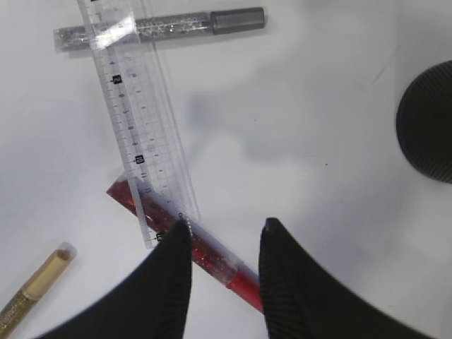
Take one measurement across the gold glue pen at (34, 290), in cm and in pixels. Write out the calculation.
Physical size: about 1.4 cm
Edges: (24, 282), (42, 297)
Size in pixels = sqrt((42 - 24)^2 + (297 - 282)^2) = 23 px
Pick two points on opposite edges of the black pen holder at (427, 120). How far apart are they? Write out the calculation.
Physical size: about 6.6 cm
Edges: (423, 71), (423, 174)
Size in pixels = 174 - 71 = 103 px
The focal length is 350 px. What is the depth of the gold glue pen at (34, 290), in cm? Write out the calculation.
Distance = focal length * physical size / size in pixels = 350 * 1.4 / 23 = 21.3 cm
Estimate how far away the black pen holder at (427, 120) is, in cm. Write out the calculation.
Distance = focal length * physical size / size in pixels = 350 * 6.6 / 103 = 22.4 cm
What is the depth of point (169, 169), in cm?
22.6
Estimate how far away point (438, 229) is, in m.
0.233
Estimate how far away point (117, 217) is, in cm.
22.9
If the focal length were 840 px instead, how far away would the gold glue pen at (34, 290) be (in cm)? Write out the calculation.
Distance = focal length * physical size / size in pixels = 840 * 1.4 / 23 = 51.1 cm
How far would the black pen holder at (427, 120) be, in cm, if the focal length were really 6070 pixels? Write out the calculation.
Distance = focal length * physical size / size in pixels = 6070 * 6.6 / 103 = 389.0 cm
